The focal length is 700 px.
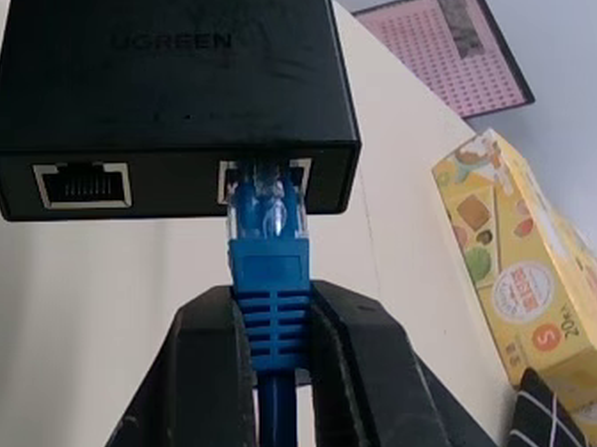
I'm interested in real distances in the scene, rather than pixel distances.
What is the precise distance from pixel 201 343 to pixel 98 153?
0.166ft

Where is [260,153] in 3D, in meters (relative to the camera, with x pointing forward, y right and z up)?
(0.117, -0.007, 0.012)

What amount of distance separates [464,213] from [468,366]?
155 millimetres

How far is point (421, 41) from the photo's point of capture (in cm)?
109.3

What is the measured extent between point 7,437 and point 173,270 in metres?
0.105

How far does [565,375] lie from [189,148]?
1.394ft

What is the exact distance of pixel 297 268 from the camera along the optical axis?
0.099 metres

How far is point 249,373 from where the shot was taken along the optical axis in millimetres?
74

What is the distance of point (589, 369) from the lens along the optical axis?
0.478 m

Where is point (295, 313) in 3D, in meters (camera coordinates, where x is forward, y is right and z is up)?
(0.095, -0.001, -0.012)

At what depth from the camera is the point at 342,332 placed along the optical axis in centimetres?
8.3

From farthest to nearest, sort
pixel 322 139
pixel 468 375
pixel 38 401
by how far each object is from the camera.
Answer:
pixel 468 375 → pixel 38 401 → pixel 322 139

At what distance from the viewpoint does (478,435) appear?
0.071m

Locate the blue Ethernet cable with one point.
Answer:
[267,272]

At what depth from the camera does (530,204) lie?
0.537 metres

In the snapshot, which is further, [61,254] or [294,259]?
[61,254]

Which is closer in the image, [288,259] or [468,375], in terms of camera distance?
[288,259]

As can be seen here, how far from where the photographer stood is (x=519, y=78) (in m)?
0.967
